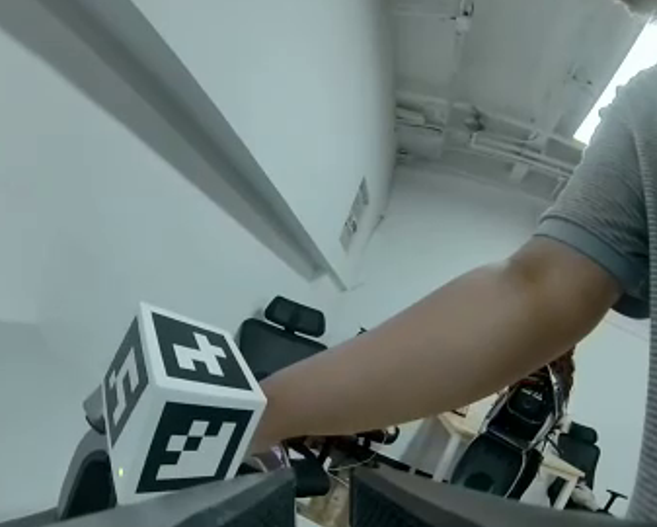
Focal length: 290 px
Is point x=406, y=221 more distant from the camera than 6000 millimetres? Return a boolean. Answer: False
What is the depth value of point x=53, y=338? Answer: 59.9 centimetres
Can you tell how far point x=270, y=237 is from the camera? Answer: 155.0 centimetres
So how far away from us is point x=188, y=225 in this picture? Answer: 100.7 centimetres
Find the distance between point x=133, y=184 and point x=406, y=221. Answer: 250.4 centimetres
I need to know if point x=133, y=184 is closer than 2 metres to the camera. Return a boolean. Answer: True
